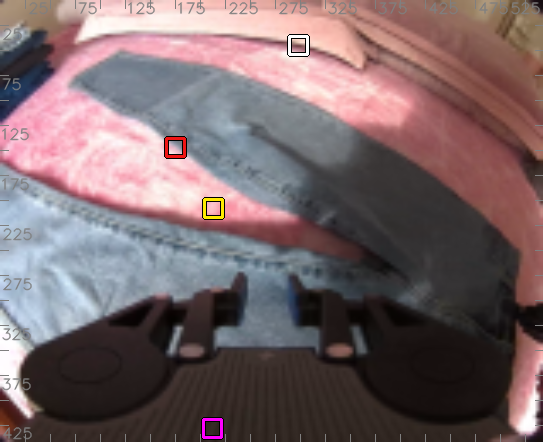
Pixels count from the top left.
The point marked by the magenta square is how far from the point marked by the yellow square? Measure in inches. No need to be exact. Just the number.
9

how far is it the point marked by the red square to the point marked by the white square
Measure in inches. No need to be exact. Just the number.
16

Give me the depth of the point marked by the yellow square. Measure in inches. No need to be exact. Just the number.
10

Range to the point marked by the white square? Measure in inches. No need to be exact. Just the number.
19

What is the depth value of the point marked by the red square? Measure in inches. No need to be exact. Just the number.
12

